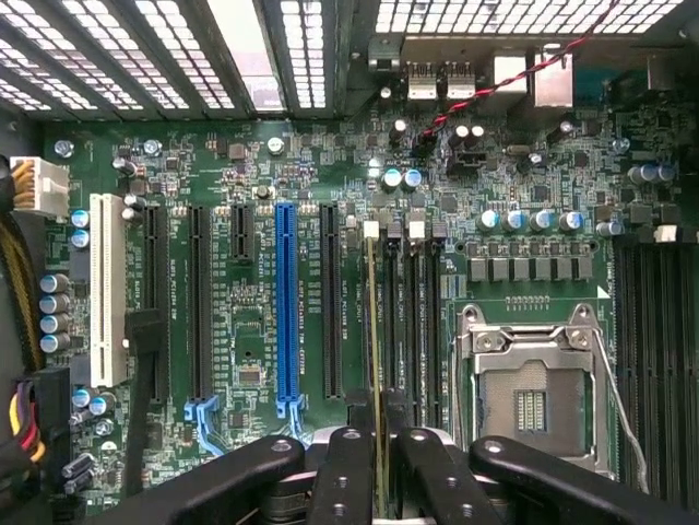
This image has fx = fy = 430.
What is the depth value of the green motherboard near (524, 219)? -> 212 millimetres.
how about the CPU socket near (530, 394), is it farther than 86 millimetres from the camera -> Yes.
What's the depth to the spot at pixel (143, 436)? -> 197 millimetres.
dist the spot at pixel (459, 178) to the CPU socket near (530, 394)? -> 111 millimetres.
Check whether the distance from the camera to the spot at pixel (463, 333) exceeds 400 millimetres. -> No.
Which sits further from the lens, the spot at pixel (494, 43) or the spot at pixel (459, 178)? -> The spot at pixel (459, 178).
